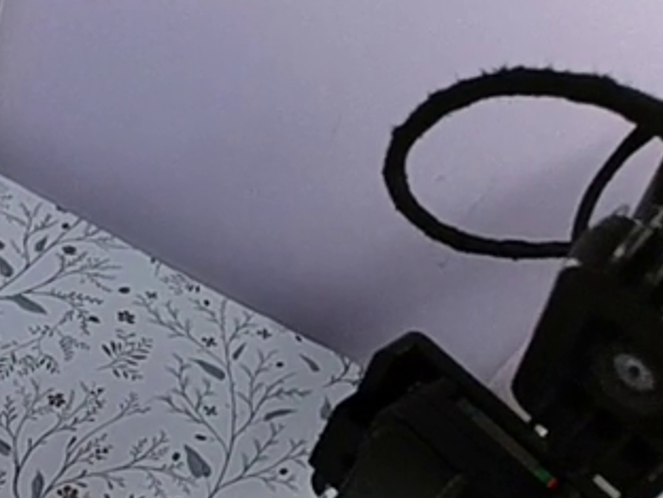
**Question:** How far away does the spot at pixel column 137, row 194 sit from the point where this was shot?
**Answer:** 77.8 cm.

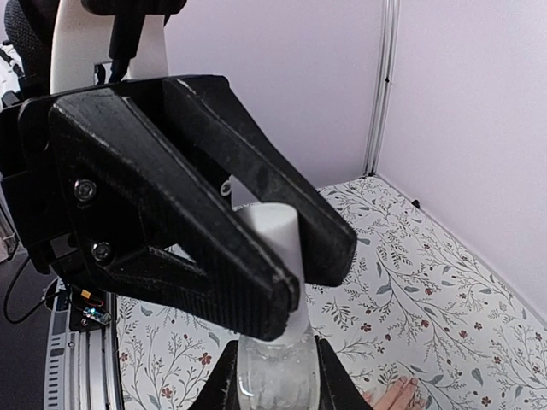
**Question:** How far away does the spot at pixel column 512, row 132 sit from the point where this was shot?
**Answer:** 42.1 cm.

